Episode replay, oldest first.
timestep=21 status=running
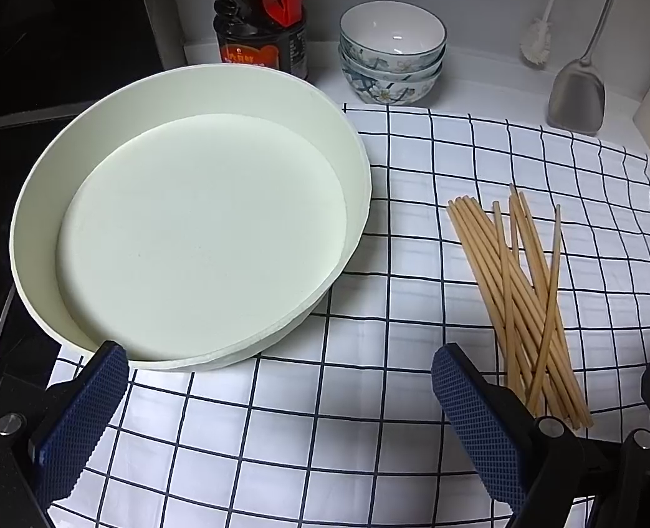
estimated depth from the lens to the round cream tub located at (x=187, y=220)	30.5cm.
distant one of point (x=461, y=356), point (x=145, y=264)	Point (x=145, y=264).
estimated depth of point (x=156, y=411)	24.7cm.
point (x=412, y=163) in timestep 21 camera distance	37.1cm.
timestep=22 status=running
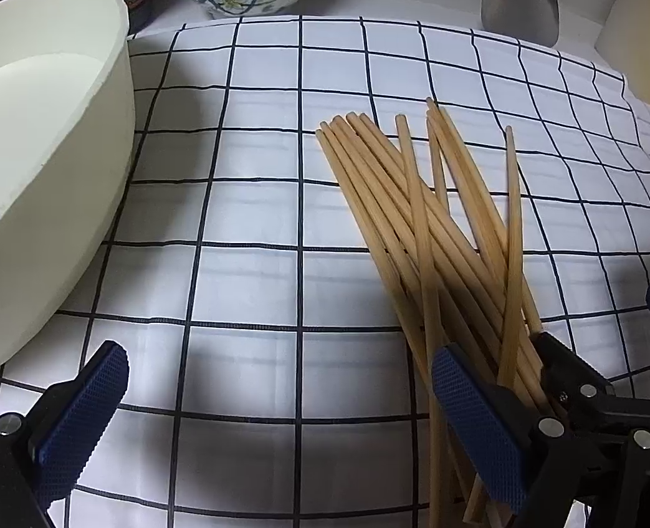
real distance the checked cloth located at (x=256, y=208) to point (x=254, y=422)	10.1cm.
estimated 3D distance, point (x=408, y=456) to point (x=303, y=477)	4.3cm.
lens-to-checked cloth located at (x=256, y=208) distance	18.5cm.
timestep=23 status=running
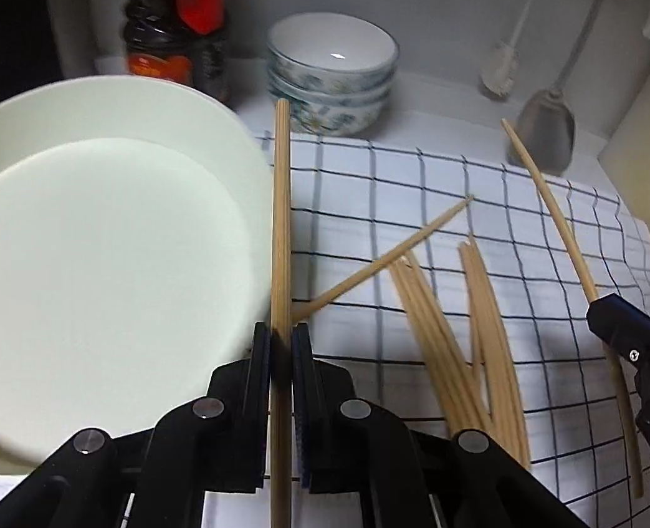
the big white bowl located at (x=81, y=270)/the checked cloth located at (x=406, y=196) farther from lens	The checked cloth.
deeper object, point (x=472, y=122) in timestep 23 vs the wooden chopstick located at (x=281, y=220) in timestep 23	Point (x=472, y=122) in timestep 23.
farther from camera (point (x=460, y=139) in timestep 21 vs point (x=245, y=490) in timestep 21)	Point (x=460, y=139) in timestep 21.
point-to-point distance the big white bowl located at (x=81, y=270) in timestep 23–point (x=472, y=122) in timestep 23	45.7cm.
